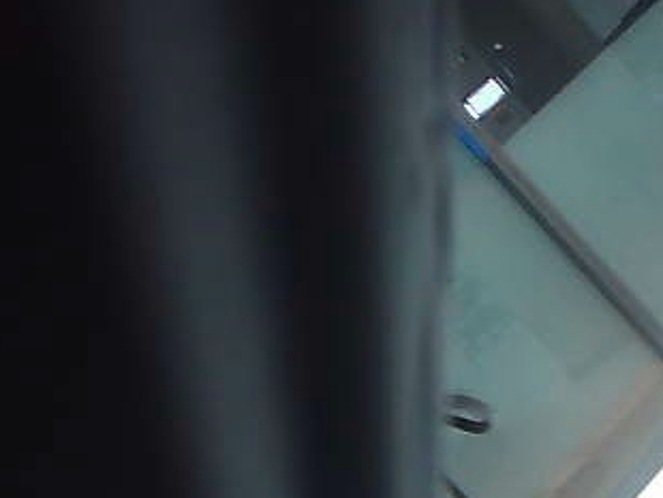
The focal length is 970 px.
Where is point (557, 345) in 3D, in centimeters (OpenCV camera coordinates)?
(73.7, 31.4, 312.2)

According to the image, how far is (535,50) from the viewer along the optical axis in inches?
125.22

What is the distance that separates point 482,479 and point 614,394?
1.709 ft

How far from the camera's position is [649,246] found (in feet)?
10.233

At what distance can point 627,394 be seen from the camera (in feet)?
10.121

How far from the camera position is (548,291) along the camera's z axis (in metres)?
3.138

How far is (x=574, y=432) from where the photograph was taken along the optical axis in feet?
10.079

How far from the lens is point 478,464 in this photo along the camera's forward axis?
3071 mm

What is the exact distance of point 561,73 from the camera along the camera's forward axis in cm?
317.3

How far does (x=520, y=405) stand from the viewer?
10.172 ft

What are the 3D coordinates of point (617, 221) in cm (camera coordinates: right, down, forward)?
(93.7, -9.6, 312.6)

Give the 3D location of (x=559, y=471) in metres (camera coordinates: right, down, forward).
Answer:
(0.733, 0.722, 3.056)

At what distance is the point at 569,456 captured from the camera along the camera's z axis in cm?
306.0
